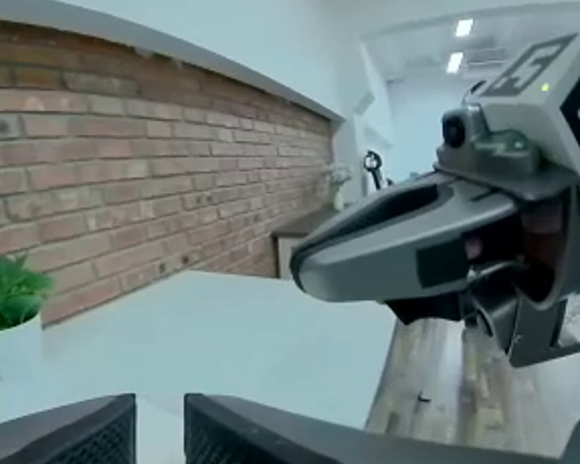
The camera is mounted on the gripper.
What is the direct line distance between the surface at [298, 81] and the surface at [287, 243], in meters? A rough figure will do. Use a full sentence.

The distance from the surface at [298, 81] to the surface at [287, 243] is 0.9m.

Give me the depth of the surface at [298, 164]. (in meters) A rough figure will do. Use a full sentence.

The surface at [298, 164] has a depth from the camera of 2.0m.

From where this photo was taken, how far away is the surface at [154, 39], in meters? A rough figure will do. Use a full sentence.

From the viewpoint of this photo, the surface at [154, 39] is 0.7m away.

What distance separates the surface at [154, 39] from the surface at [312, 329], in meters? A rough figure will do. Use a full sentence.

Going straight from the surface at [154, 39] to the surface at [312, 329] covers 0.8m.

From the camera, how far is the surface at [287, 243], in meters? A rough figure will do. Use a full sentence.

The surface at [287, 243] appears at a camera distance of 1.6m.

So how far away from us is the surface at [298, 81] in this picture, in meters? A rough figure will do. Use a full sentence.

The camera's distance to the surface at [298, 81] comes out to 1.7m.

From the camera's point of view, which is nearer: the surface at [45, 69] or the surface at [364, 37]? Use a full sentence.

Of the surface at [45, 69] and the surface at [364, 37], the shallower in depth is the surface at [45, 69].

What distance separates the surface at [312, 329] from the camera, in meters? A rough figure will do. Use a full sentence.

From the viewpoint of this photo, the surface at [312, 329] is 0.6m away.

